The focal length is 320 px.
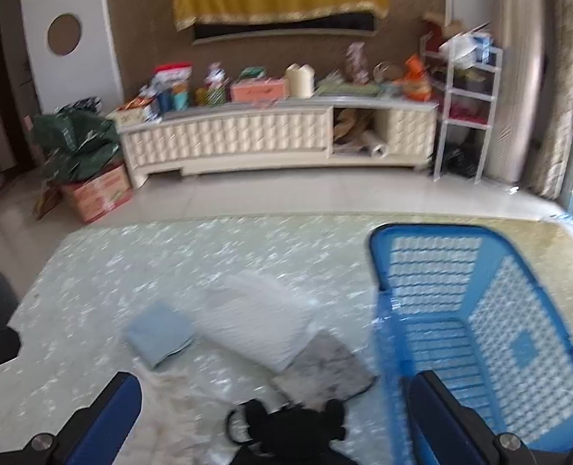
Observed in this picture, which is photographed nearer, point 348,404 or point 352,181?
point 348,404

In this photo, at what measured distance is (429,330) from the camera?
0.327 meters

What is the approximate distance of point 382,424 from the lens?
0.243m

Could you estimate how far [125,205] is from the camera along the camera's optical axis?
1525 millimetres

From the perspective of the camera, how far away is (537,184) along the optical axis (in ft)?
4.990

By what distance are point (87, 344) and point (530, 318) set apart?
0.519 metres

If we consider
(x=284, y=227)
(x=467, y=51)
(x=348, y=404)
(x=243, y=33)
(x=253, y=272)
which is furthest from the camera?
(x=243, y=33)

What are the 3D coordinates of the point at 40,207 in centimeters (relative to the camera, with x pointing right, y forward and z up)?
(-154.6, 158.0, 23.0)

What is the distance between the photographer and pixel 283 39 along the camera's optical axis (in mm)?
1546

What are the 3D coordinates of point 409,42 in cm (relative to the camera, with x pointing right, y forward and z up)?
(70.6, 152.2, 113.6)

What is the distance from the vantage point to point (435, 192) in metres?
1.520

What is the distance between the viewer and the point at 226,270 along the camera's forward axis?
43.2cm

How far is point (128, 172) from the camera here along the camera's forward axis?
1.620 metres

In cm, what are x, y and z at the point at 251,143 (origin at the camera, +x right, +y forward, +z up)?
(-17.5, 158.8, 45.9)

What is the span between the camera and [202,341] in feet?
1.090

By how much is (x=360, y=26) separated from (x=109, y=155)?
1.496 metres

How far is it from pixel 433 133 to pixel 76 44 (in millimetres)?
2175

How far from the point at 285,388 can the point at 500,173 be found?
75.36 inches

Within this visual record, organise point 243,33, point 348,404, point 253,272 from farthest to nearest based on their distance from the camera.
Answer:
point 243,33 > point 253,272 > point 348,404

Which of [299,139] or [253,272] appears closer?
[253,272]

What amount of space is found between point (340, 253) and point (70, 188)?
58.46 inches

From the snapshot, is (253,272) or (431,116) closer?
(253,272)

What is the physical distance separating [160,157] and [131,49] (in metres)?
0.759
